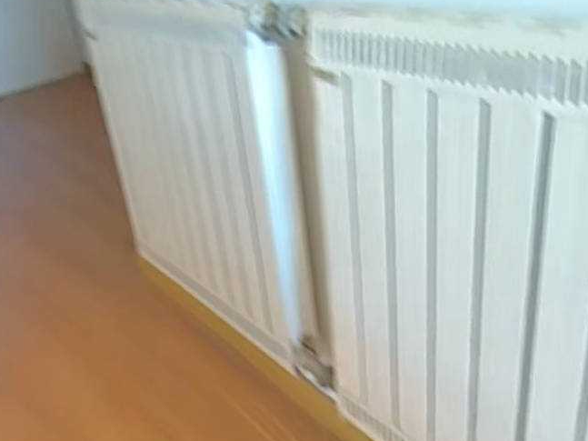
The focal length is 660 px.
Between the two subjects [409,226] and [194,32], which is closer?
[409,226]

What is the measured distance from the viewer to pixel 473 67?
659 millimetres

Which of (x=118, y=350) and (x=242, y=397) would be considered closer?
(x=242, y=397)

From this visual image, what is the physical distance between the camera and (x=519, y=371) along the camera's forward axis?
2.473 ft

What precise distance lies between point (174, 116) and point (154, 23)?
0.578 ft

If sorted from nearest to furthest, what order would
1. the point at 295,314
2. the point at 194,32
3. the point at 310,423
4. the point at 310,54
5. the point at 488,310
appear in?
the point at 488,310, the point at 310,54, the point at 194,32, the point at 295,314, the point at 310,423

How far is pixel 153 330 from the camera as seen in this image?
162.7 centimetres

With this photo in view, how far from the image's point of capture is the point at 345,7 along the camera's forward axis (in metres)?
0.78

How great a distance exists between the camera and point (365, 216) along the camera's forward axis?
2.855 feet

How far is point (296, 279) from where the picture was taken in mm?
1159

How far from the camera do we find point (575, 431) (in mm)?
721

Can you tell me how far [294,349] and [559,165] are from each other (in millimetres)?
676

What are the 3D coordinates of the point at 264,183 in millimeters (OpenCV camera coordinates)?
(-47, -59, 1058)

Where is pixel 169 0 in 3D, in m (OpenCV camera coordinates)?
(-0.207, -0.364, 1.090)

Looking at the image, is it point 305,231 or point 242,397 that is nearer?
point 305,231

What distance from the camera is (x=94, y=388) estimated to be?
1472mm

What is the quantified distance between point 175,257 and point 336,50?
33.21 inches

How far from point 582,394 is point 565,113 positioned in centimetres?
28.8

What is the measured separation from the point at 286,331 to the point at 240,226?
204mm

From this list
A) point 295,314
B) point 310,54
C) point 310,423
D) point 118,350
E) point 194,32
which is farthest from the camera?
point 118,350

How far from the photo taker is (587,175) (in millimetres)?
606

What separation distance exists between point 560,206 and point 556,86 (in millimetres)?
112

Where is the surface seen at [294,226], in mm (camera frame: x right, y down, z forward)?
(0, 11, 1110)
